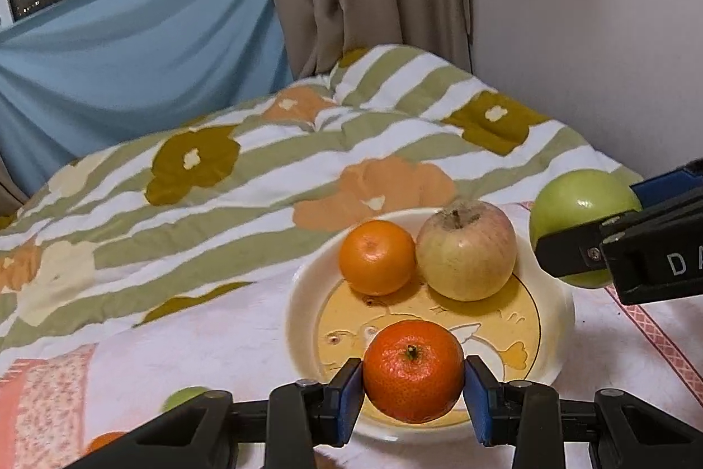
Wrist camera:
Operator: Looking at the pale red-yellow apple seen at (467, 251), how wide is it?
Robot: About 7.0 cm across.
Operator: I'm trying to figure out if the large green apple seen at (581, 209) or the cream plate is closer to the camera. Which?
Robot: It looks like the large green apple is nearer.
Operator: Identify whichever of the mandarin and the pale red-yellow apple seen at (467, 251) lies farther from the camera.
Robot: The pale red-yellow apple is the more distant one.
